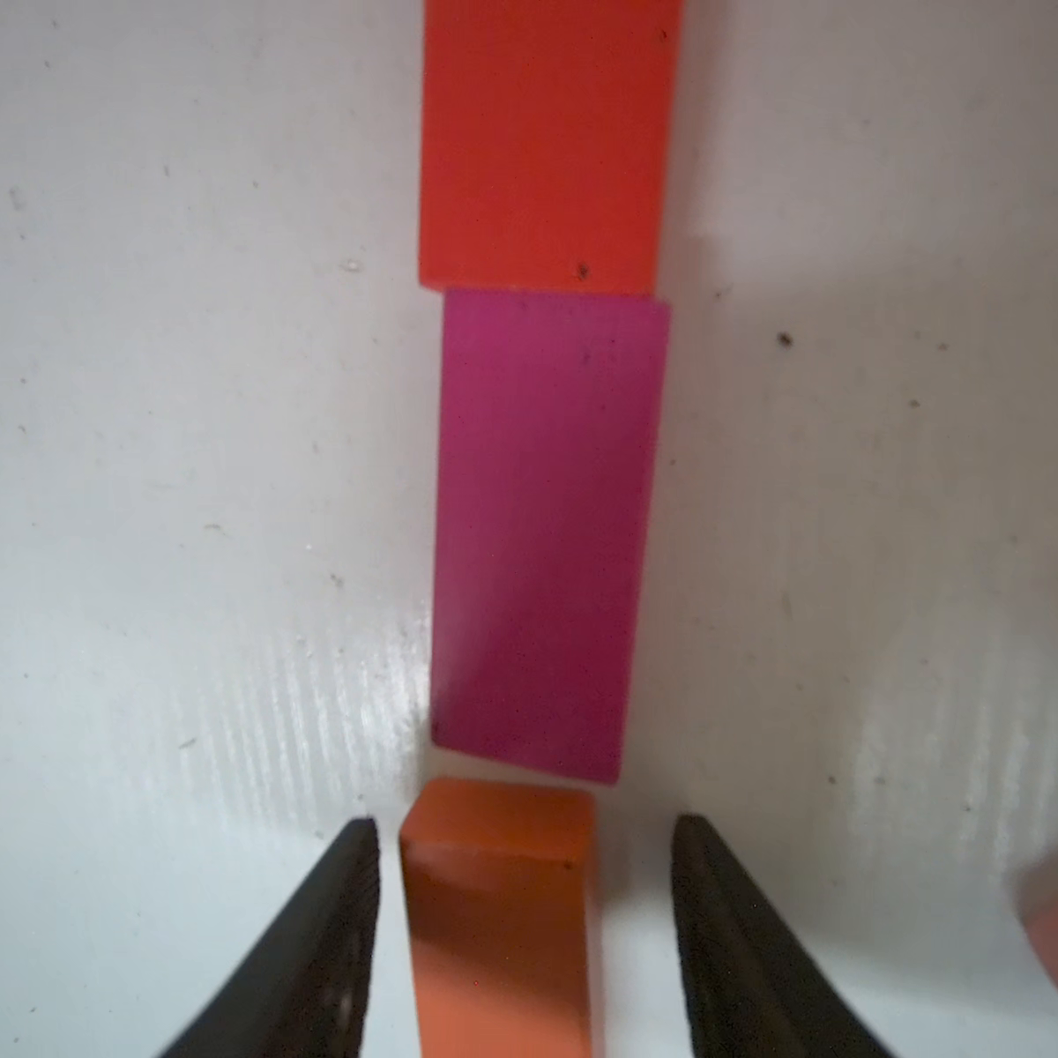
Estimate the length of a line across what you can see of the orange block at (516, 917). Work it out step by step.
Actual size ≈ 3.0 cm
Edge pixels: (407, 917), (597, 917)
Apparent size = 597 - 407 = 190 px
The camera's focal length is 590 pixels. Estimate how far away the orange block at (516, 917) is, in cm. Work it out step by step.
Distance from the camera = focal length × actual size / apparent size = 590 × 3.0 / 190 = 9.3 cm
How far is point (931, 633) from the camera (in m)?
0.085
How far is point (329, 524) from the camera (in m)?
0.102
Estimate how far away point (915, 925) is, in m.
0.093
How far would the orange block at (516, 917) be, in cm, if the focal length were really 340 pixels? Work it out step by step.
Distance from the camera = focal length × actual size / apparent size = 340 × 3.0 / 190 = 5.4 cm
